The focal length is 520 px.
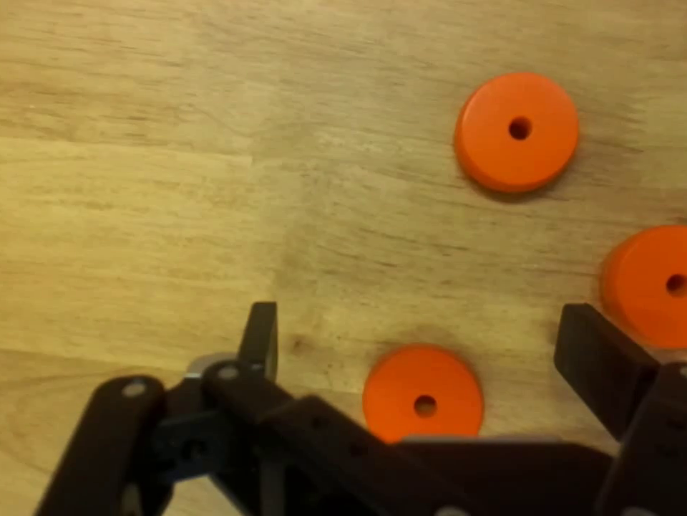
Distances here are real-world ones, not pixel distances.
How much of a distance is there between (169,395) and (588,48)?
0.163m

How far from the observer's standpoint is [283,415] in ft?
0.304

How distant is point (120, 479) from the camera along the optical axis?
0.269ft

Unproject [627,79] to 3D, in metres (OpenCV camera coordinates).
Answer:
(0.090, -0.057, 0.172)

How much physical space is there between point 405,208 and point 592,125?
2.54 inches

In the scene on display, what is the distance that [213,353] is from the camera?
0.581 ft

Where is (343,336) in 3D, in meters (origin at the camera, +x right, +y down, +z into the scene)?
(0.000, 0.026, 0.175)

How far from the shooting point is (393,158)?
0.576ft

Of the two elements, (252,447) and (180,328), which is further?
(180,328)

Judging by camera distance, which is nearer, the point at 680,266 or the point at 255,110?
the point at 680,266

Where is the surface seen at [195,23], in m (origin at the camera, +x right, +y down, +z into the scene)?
(-0.052, -0.082, 0.182)

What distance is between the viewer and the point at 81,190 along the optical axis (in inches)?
7.18

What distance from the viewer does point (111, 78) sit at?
183 millimetres

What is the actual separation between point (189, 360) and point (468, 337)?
9.4cm

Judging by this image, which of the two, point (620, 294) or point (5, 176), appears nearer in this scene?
point (620, 294)

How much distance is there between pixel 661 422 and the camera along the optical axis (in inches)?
3.71

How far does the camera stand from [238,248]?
0.584 ft

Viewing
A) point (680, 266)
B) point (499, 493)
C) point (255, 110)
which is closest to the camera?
point (499, 493)

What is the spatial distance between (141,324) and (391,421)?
9.1 cm

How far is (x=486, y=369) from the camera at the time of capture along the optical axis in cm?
17.2

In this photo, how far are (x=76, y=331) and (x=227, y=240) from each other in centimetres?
6.3

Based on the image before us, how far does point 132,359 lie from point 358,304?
0.266ft

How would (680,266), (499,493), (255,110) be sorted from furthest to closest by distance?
(255,110) > (680,266) > (499,493)
